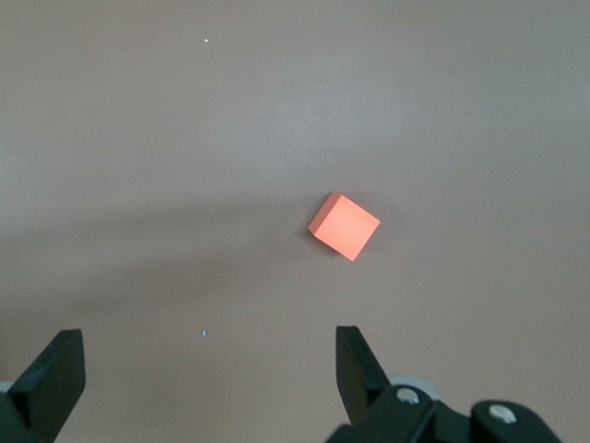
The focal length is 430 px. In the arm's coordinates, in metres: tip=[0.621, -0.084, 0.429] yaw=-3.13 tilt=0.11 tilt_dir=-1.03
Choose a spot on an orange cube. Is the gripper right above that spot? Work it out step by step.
Orange cube: pixel (342, 224)
Spot straight below the gripper: (245, 215)
Gap right in the image ≈ 0.123 m
Gap up in the image ≈ -0.005 m
Image right, in the arm's axes = (cos(yaw), sin(yaw)) = (cos(-3.13), sin(-3.13)) = (-1.000, -0.012)
Image up, in the arm's axes = (-sin(yaw), cos(yaw)) = (0.012, -1.000)
Move = gap right * image right + gap up * image up = 0.123 * (-1.000, -0.012) + (-0.005) * (0.012, -1.000) = (-0.123, 0.004) m
Target = tip + move = (0.621, -0.084) + (-0.123, 0.004) = (0.498, -0.080) m
Distance to move = sqrt((-0.123)^2 + 0.004^2) = 0.123 m
Lined up (within 0.02 m)? 0.123 >= 0.02, so no
